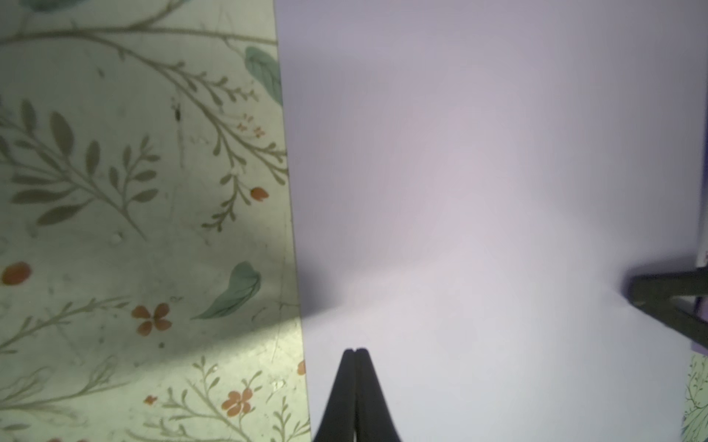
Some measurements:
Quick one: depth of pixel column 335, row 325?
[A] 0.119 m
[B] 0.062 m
[A]
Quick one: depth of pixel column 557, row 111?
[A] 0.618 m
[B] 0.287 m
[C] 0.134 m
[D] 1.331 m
[C]
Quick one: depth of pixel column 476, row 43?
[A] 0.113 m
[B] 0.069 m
[A]
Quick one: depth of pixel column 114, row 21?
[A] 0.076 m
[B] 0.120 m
[A]
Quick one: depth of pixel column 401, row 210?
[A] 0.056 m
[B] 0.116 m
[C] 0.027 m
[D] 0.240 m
[B]
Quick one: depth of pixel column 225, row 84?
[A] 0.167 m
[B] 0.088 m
[B]
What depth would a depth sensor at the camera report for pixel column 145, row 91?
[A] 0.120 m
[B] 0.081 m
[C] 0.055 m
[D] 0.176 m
[B]
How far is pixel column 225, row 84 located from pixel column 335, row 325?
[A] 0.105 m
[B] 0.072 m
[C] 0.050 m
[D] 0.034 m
[A]
